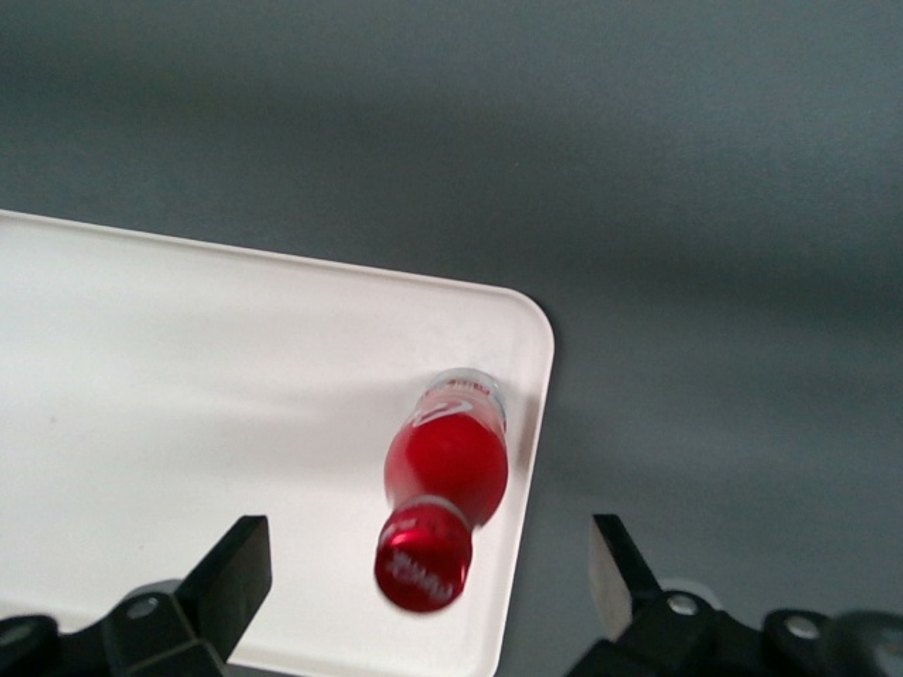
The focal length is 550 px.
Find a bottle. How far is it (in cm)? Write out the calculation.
Pixel: (446, 459)
Endpoints: (385, 484), (503, 496)
Span in the image = √((503 - 385)² + (496 - 484)²) = 119 px
Actual span ≈ 4.7 cm
Distance = focal length · actual span / span in the image = 550 · 4.7 / 119 = 21.7 cm
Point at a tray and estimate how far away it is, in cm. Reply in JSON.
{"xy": [192, 387], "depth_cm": 34.3}
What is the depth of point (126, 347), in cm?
34.2
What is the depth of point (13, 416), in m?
0.352
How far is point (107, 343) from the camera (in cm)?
34.2
